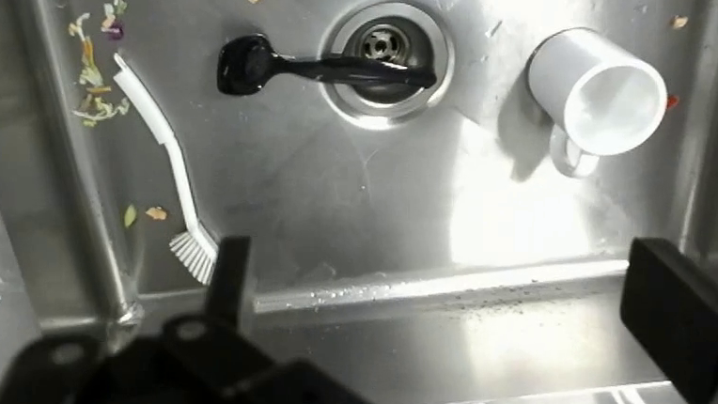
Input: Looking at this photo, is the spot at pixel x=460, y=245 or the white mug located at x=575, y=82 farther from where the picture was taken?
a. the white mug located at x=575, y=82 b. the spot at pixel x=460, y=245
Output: b. the spot at pixel x=460, y=245
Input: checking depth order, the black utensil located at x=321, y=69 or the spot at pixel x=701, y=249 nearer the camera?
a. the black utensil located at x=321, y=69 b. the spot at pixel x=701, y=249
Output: a. the black utensil located at x=321, y=69
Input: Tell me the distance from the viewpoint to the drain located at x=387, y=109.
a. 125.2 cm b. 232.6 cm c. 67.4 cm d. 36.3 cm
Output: c. 67.4 cm
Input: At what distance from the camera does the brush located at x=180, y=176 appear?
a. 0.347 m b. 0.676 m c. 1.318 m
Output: b. 0.676 m
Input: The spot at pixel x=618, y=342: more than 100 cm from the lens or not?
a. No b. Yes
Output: a. No
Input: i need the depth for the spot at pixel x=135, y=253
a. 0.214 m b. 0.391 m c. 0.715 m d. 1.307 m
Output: c. 0.715 m
